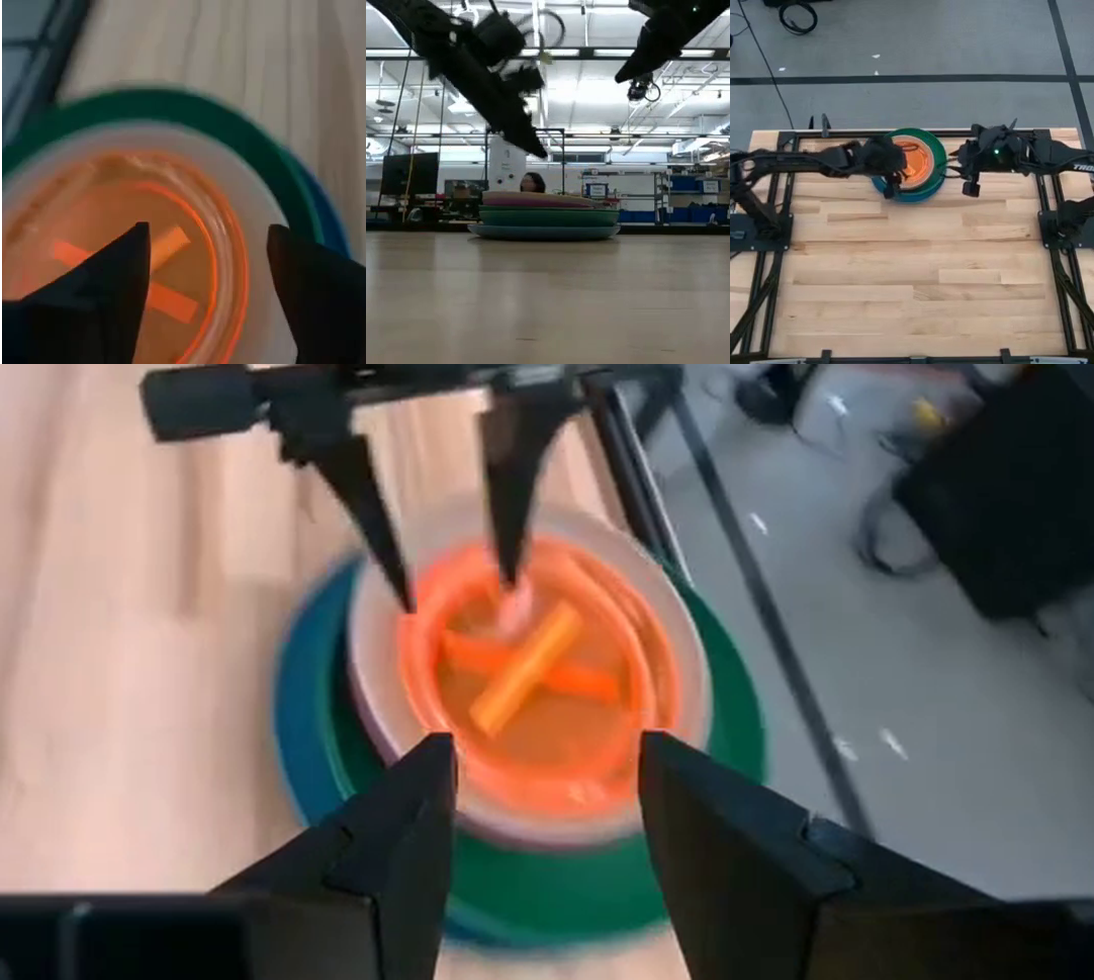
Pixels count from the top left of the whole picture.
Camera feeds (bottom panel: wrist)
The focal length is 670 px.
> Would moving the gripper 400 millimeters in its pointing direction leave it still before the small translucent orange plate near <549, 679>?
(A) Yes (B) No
(B)
